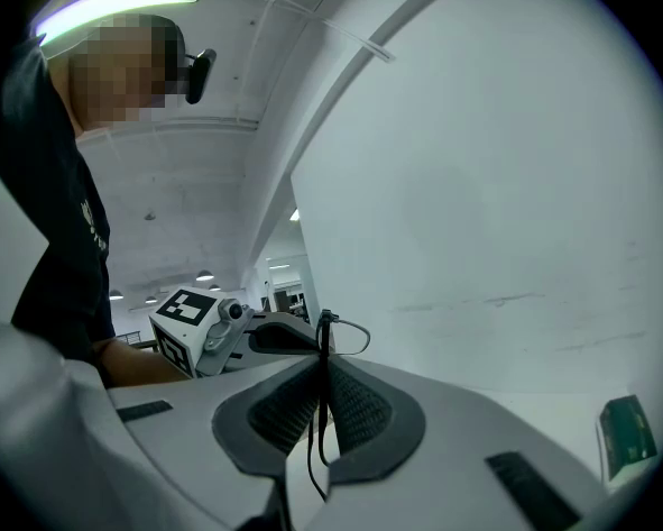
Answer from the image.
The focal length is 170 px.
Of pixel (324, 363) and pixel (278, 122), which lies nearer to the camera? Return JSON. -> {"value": "pixel (324, 363)"}
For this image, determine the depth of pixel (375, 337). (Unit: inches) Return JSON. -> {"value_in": 29.0}
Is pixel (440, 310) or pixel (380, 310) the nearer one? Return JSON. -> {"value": "pixel (440, 310)"}
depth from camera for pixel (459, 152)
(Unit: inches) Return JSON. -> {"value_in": 14.3}
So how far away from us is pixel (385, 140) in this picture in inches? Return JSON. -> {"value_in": 21.7}
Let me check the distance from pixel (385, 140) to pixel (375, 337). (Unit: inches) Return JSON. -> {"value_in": 32.4}
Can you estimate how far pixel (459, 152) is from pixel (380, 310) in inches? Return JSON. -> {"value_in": 24.5}
